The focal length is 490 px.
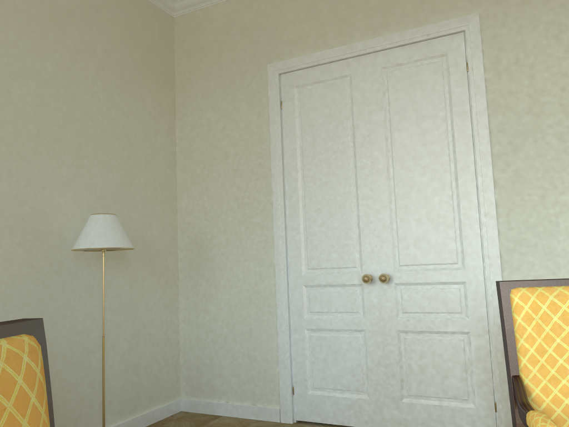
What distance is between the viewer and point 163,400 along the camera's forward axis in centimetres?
399

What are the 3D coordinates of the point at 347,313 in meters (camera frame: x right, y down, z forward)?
(0.46, 0.73, 3.61)

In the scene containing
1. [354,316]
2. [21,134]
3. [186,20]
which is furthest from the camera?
[186,20]

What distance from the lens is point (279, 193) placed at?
3.89 m

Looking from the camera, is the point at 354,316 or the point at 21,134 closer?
the point at 21,134

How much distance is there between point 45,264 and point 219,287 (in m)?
1.41

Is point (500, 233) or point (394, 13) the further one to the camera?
point (394, 13)

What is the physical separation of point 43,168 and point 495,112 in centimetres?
297

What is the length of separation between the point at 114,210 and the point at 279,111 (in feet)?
4.91

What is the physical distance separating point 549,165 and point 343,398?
210 centimetres

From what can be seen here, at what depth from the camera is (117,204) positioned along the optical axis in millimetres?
3718

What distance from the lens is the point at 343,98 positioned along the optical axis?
12.3ft

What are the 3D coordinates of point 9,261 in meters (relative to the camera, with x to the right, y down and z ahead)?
(-1.62, 0.28, 2.91)

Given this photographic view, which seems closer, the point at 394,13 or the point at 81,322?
the point at 81,322

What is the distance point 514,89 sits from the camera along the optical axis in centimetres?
320

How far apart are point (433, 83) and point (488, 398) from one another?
83.8 inches

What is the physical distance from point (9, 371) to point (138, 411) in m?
3.20

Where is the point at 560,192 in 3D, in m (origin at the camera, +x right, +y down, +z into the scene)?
(1.70, -0.13, 3.04)

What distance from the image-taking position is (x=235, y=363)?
13.0 ft

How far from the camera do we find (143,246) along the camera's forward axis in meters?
3.93

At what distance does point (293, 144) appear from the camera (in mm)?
3900

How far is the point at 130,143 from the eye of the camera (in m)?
3.89

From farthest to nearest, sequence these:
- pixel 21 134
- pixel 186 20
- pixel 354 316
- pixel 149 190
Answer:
pixel 186 20 → pixel 149 190 → pixel 354 316 → pixel 21 134
